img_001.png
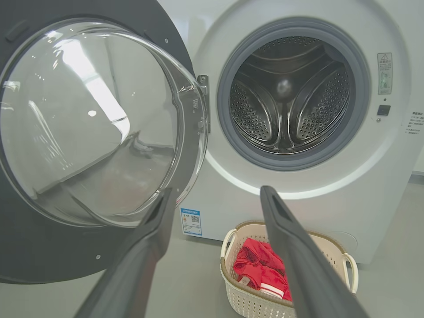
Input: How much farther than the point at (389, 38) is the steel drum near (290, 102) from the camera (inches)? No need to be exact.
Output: 5
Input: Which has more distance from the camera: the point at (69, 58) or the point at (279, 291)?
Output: point at (279, 291)
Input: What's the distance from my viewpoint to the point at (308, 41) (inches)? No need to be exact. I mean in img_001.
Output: 18
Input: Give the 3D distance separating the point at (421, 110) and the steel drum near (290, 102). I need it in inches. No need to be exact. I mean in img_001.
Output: 11
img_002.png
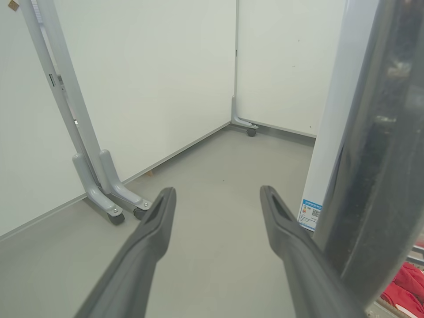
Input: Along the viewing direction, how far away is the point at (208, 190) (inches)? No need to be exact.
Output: 33
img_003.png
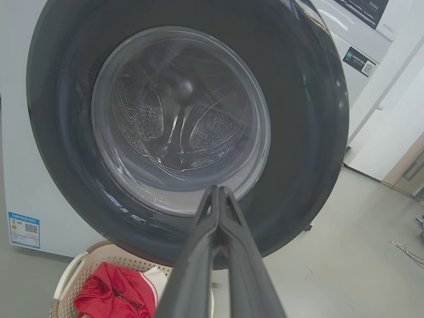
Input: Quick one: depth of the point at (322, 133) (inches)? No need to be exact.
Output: 11
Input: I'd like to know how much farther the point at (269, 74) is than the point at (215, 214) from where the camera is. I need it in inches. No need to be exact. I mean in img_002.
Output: 15
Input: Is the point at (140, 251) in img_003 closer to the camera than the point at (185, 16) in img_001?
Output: yes
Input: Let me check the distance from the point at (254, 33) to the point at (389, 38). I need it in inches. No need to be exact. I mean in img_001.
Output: 10
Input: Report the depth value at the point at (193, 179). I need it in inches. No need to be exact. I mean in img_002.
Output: 35
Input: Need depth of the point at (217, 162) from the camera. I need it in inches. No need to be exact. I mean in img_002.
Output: 40
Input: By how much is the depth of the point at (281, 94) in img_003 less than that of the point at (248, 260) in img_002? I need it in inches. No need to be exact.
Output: 12
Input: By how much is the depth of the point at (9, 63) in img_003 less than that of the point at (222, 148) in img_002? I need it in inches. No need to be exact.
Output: 32
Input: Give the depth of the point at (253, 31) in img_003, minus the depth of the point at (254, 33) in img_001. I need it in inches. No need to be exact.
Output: -8
